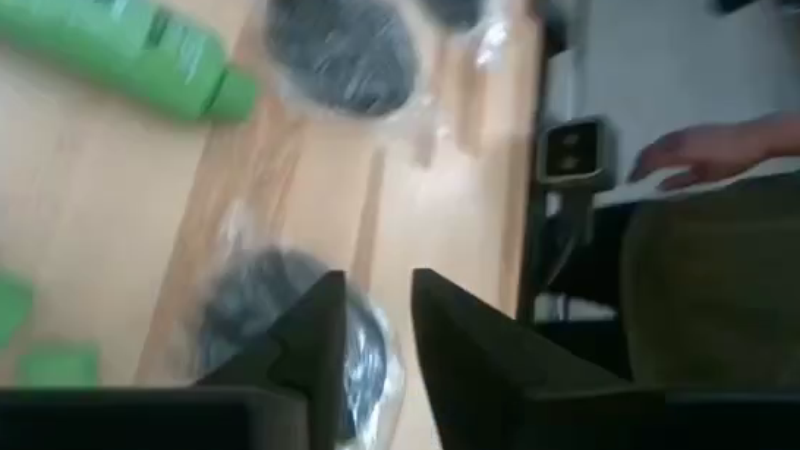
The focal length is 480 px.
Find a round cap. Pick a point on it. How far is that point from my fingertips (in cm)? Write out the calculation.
Where the fingertips would meet: pixel (384, 284), depth ~ 11.0 cm
Round cap: pixel (238, 91), depth ~ 19.3 cm
Ahead = object depth - fingertip depth = 19.3 - 11.0 = 8.3 cm
Right of the fingertips ~ -5.2 cm
Down from the fingertips ~ -6.4 cm
Straight-line distance = sqrt(ahead**2 + right**2 + down**2) = sqrt(8.3**2 + (-5.2)**2 + (-6.4)**2) = 11.7 cm
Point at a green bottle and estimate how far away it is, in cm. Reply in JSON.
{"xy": [71, 13], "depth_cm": 15.7}
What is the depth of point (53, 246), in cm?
16.9
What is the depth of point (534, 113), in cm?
36.8
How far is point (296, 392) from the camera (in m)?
0.056
